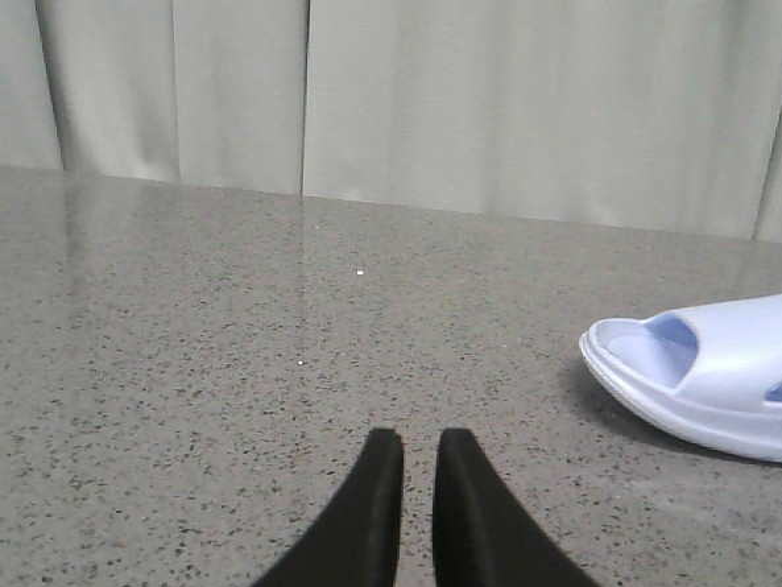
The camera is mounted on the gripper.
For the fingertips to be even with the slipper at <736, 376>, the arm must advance 15.1 cm.
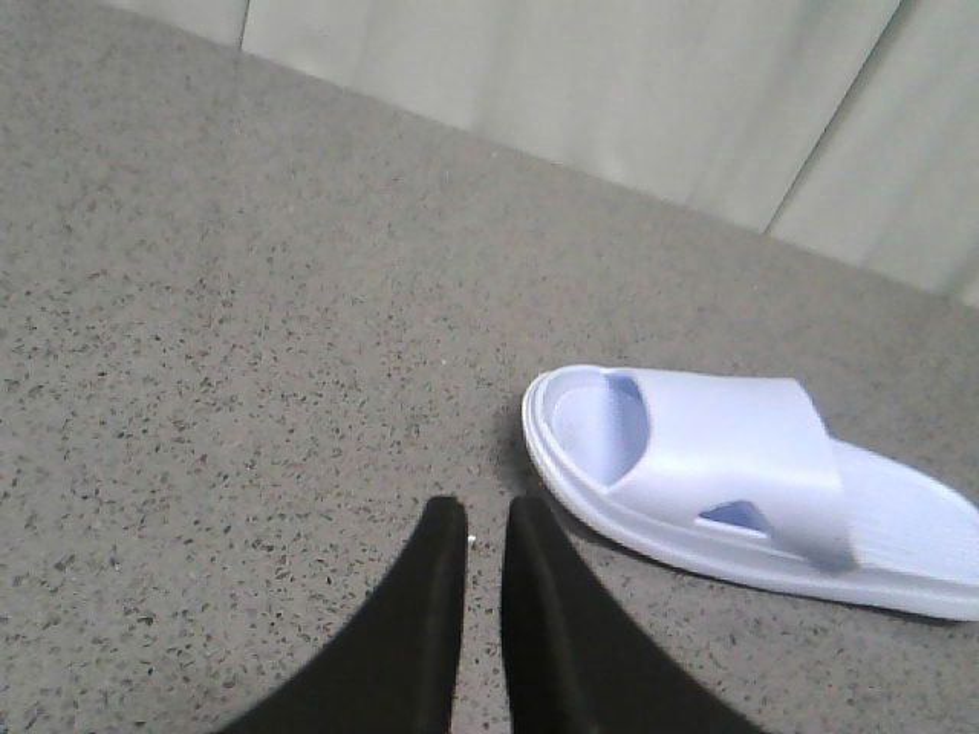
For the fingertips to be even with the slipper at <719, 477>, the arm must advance 15.9 cm.
